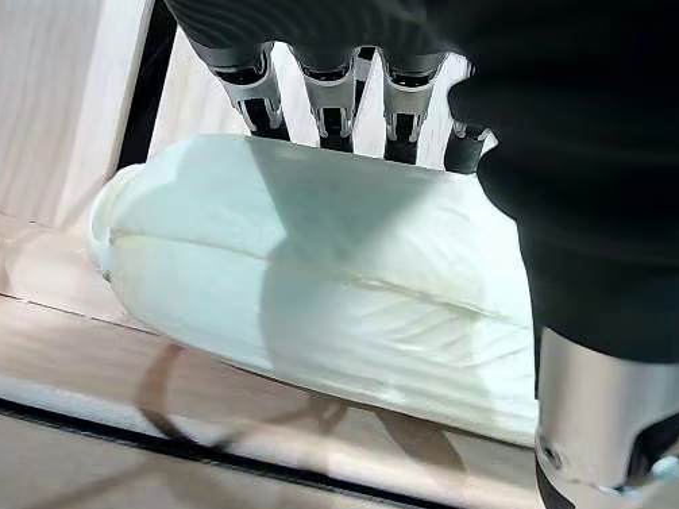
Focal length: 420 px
> Distance, the surface at <232, 254> to the surface at <309, 72>?
61 mm
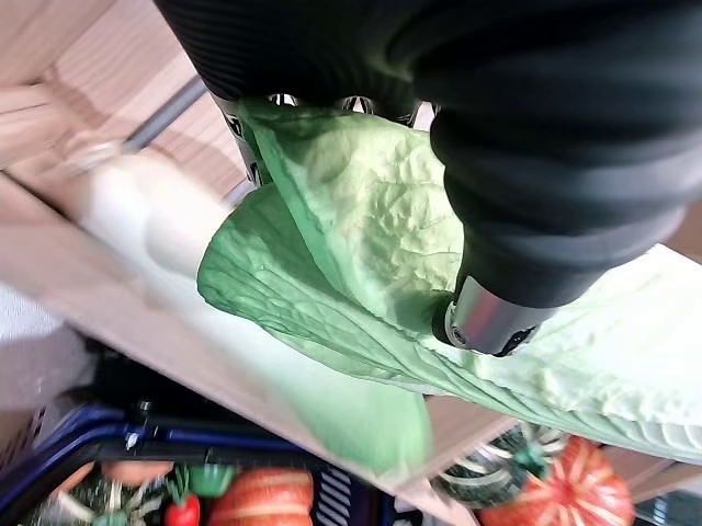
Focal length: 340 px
> Distance, the surface at <467, 377> to the surface at <653, 48>?
91 mm
